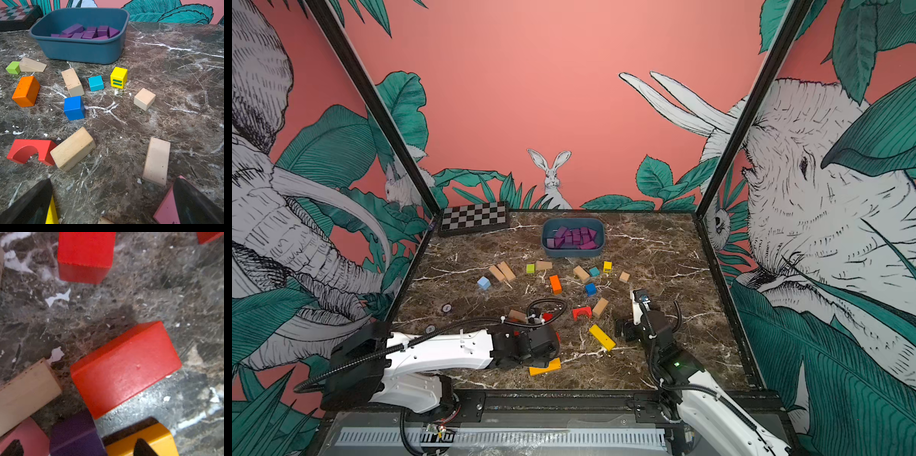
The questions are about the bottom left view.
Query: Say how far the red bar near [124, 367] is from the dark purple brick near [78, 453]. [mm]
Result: 53 mm.
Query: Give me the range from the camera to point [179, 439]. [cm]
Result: 14.6 cm.
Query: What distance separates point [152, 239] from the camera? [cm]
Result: 13.2 cm.
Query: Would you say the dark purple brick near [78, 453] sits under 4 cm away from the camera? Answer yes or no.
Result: No.
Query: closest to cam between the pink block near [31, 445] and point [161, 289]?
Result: The pink block near [31, 445].
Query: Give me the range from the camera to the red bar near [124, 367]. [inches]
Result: 3.9 in.
